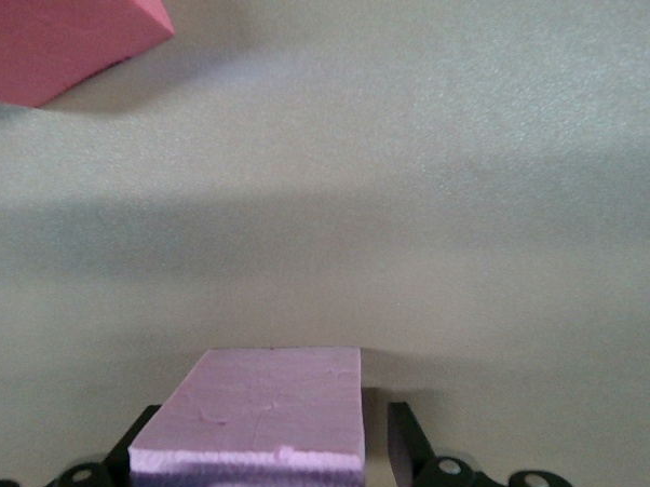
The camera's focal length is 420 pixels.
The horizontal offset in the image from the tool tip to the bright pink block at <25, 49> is 6.6 centimeters to the left.
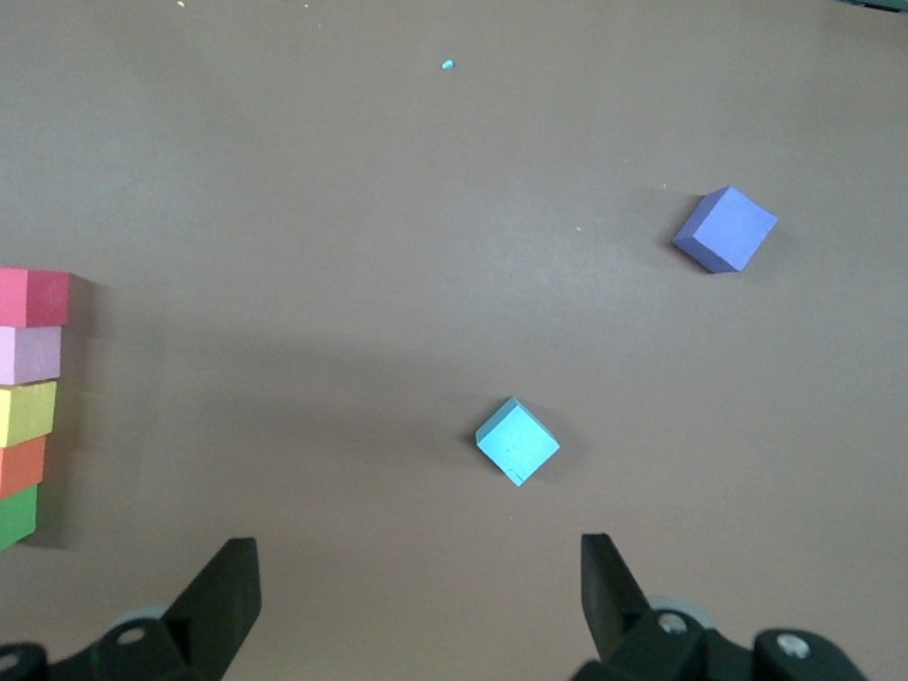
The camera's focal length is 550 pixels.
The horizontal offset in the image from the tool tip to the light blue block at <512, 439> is 7.0 centimeters to the right.
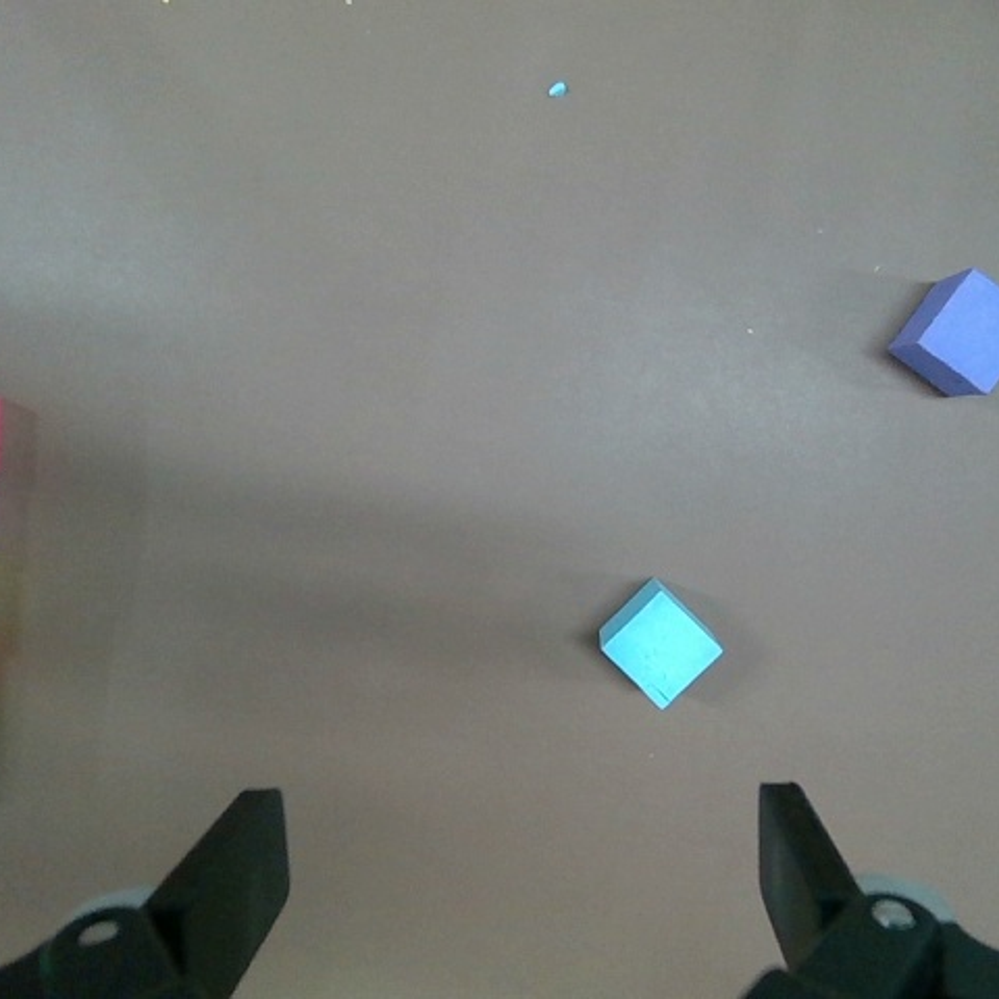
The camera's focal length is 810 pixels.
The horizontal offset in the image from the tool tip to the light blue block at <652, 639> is 6.6 centimeters to the right.
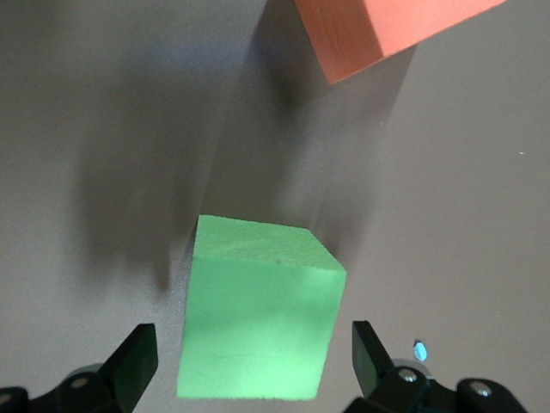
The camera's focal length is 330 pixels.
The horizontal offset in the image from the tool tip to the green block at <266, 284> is 0.7 centimeters to the right.
